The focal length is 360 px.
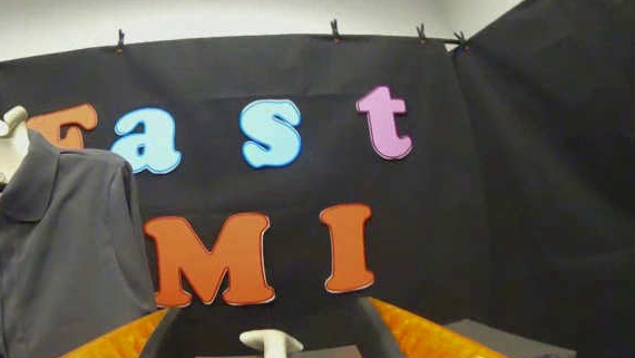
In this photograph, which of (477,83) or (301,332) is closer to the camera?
(301,332)

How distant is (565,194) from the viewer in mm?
954

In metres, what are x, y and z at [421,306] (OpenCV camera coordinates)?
(0.372, 0.503, 1.166)

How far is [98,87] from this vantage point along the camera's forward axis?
3.538 ft

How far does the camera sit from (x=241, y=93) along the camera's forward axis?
1182mm

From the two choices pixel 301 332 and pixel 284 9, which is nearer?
pixel 301 332

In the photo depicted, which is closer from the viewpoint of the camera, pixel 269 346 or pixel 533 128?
pixel 269 346

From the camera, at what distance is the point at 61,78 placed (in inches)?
41.29

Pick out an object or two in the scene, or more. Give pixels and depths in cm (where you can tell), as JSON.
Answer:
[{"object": "black cloth wall", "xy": [602, 168]}, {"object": "grey shirt", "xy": [28, 268], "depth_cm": 34.3}]

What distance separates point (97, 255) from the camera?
15.04 inches

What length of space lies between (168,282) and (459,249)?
98.9cm

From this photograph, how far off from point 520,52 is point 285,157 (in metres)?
0.922

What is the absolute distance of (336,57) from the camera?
1.289 metres

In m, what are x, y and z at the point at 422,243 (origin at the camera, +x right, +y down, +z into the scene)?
(0.365, 0.254, 1.204)

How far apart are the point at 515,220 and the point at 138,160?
1.293 metres

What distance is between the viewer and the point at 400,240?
1.190 metres

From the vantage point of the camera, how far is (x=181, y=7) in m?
1.684

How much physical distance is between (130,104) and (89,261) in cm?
89.9
